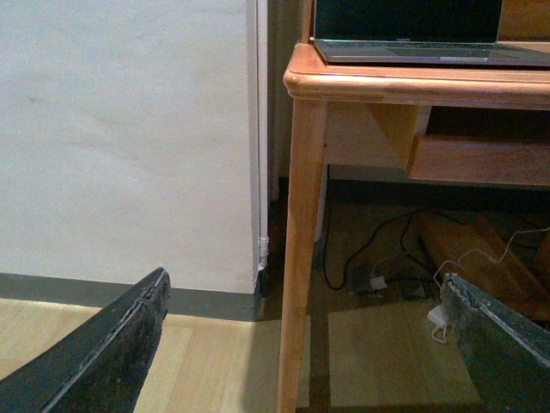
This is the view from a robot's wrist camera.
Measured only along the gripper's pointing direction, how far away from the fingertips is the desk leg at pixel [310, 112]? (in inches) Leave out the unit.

12

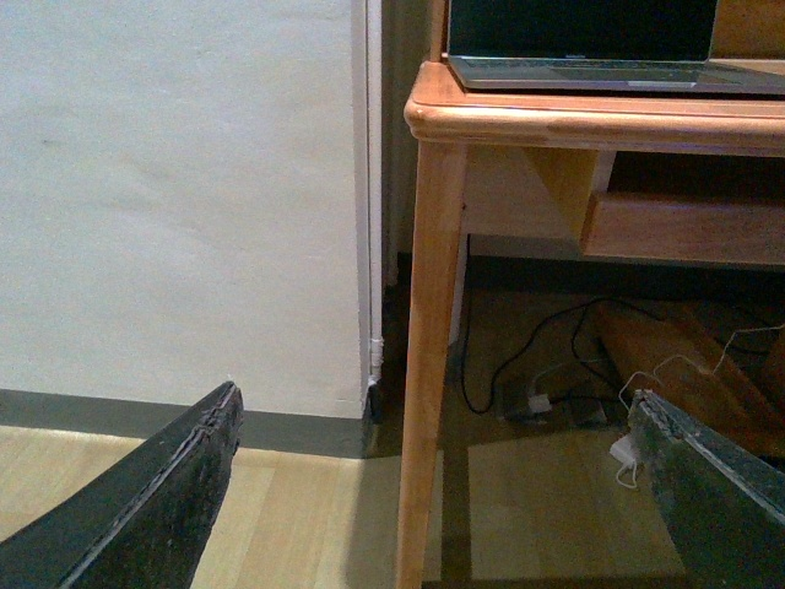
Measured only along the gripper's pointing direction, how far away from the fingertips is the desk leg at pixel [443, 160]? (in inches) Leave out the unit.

12

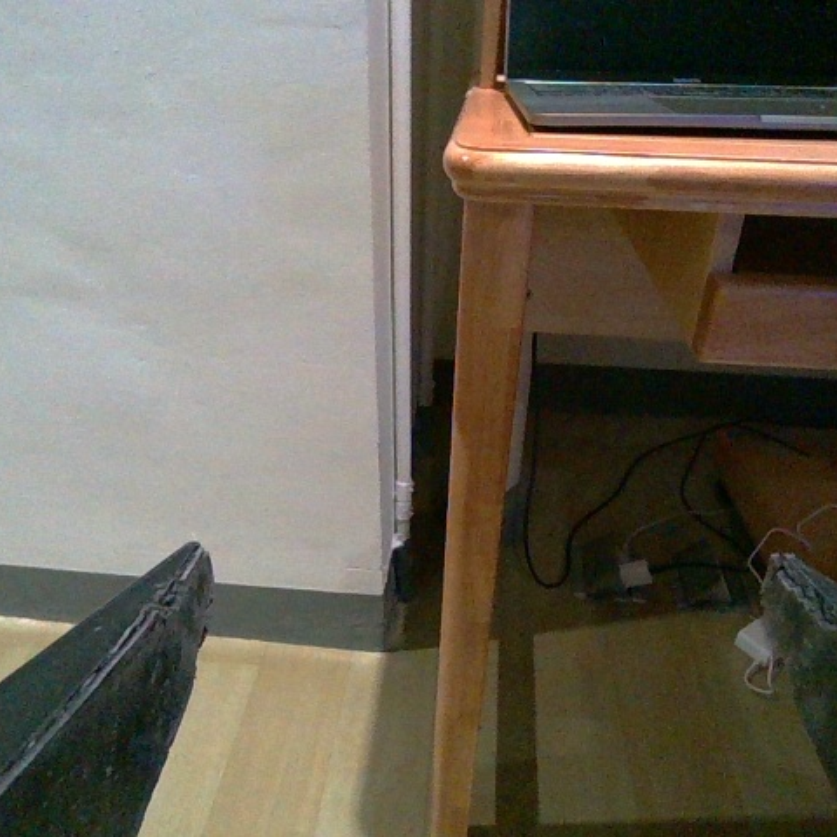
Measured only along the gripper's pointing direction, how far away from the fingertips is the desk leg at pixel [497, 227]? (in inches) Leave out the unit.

12

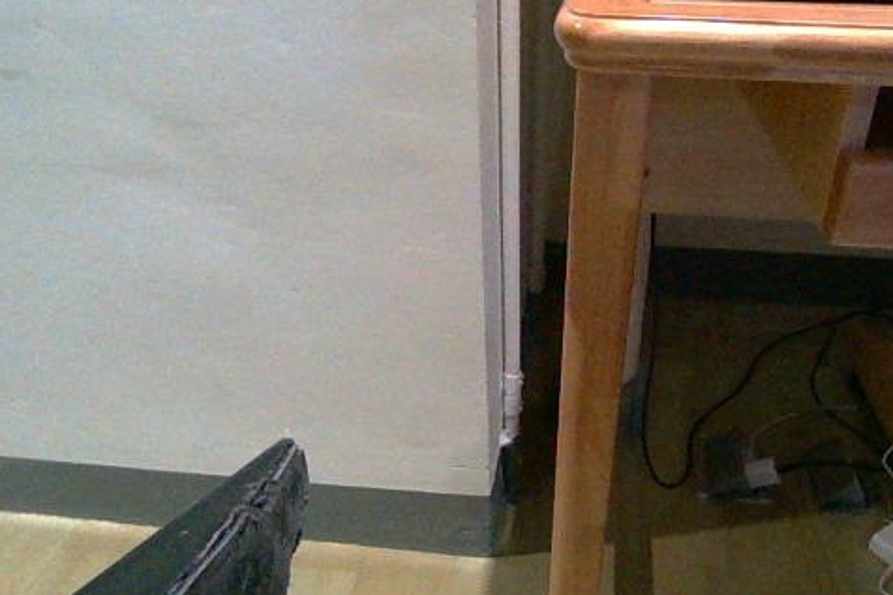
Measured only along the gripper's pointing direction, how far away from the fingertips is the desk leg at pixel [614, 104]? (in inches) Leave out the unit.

12

